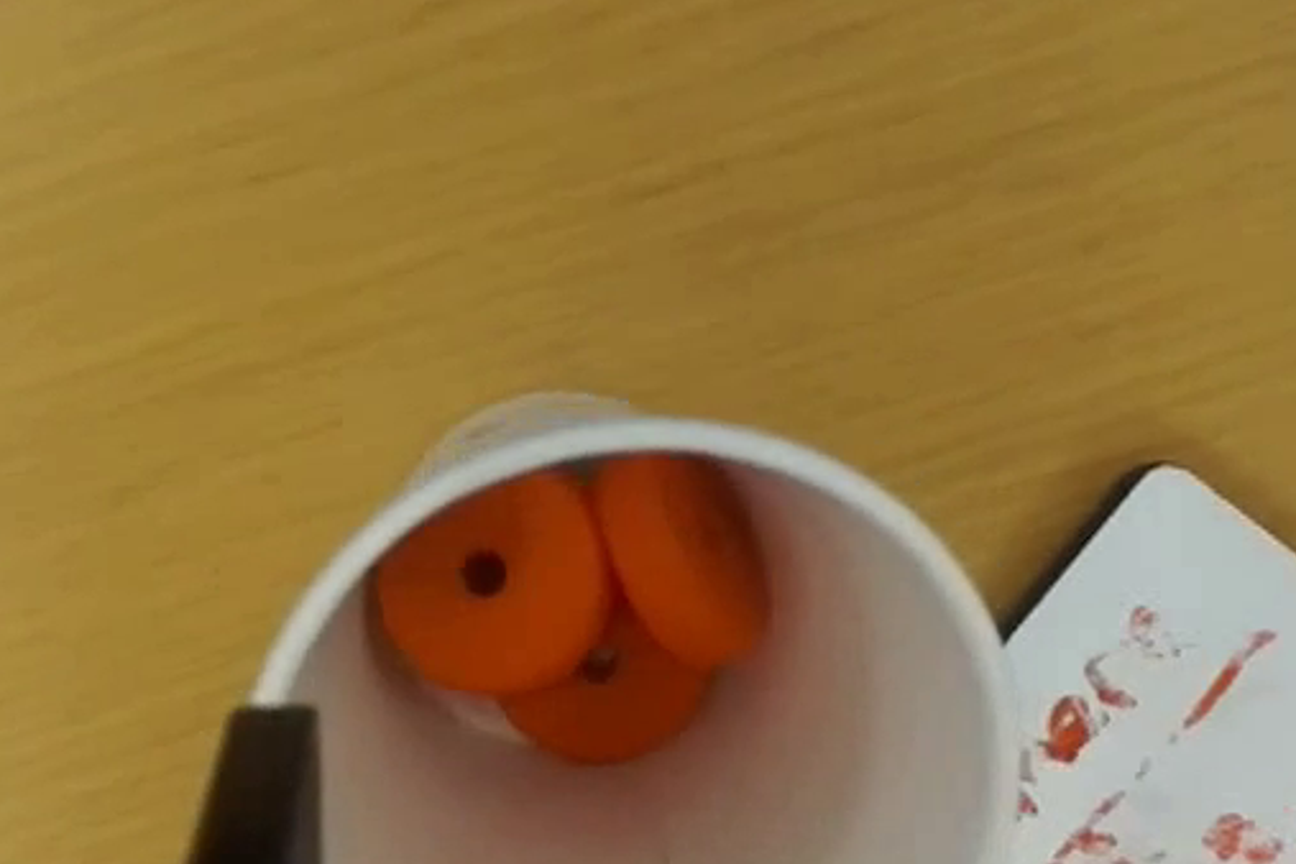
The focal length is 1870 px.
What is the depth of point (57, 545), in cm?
31.5
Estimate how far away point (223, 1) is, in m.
0.29
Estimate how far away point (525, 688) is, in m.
0.31
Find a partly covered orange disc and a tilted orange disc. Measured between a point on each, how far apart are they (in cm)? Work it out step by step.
Partly covered orange disc: at (607, 709), depth ≈ 31.2 cm
Tilted orange disc: at (691, 561), depth ≈ 29.9 cm
Offset across the image ≈ 2.8 cm
Depth offset = 31.2 − 29.9 = 1.3 cm
Straight-line distance = √(offset across the image² + depth offset²) = √(2.8² + 1.3²) = 3.1 cm
